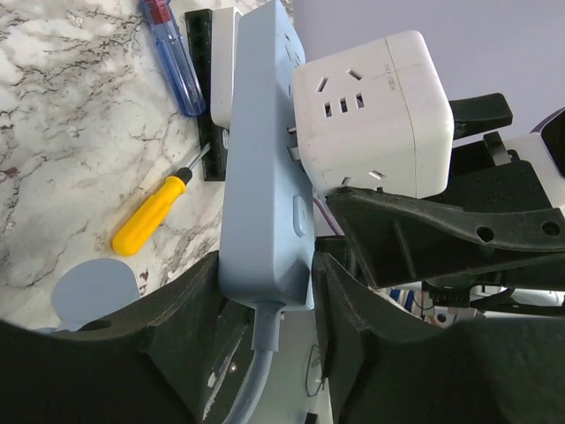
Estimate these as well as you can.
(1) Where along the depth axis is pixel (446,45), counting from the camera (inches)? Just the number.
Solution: 23.5
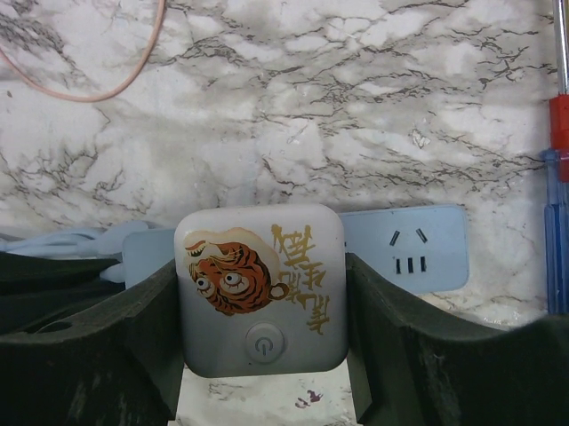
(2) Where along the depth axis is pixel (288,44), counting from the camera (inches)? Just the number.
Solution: 8.1
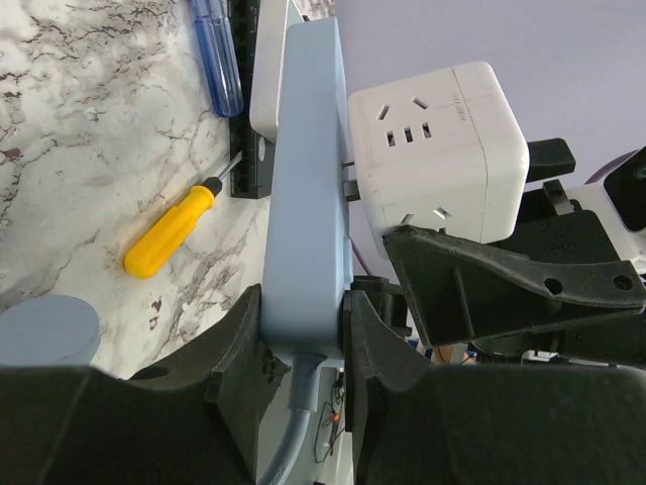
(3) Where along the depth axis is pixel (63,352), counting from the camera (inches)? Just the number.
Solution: 5.1
